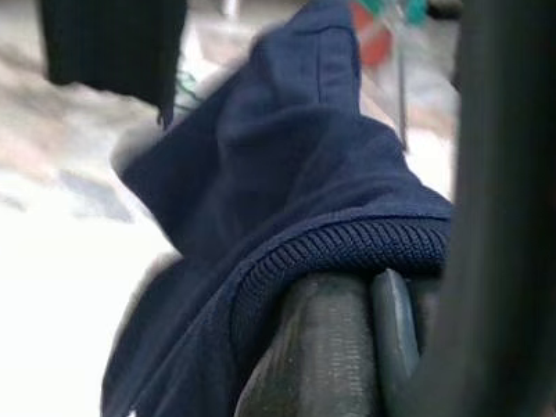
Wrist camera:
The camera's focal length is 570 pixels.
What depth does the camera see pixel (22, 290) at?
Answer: 942 millimetres
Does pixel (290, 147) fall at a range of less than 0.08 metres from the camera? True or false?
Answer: false
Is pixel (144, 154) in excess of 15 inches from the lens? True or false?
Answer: false
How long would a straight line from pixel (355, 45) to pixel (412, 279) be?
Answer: 127 millimetres
